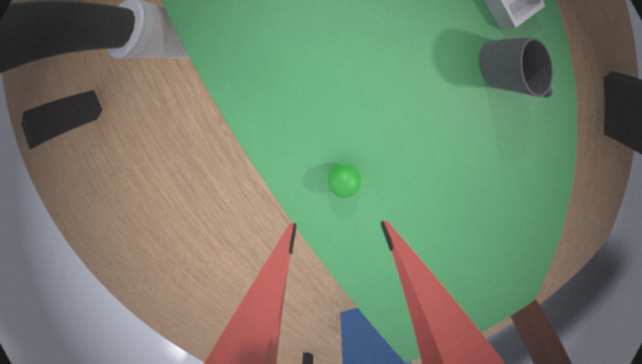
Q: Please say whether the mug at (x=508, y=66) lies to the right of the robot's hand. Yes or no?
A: yes
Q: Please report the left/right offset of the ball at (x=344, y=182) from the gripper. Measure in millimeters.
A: 12 millimeters to the right
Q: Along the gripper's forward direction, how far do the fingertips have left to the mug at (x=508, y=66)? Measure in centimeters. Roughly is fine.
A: roughly 7 centimeters
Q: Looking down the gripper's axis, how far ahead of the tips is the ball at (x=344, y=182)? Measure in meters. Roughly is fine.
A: roughly 0.09 meters
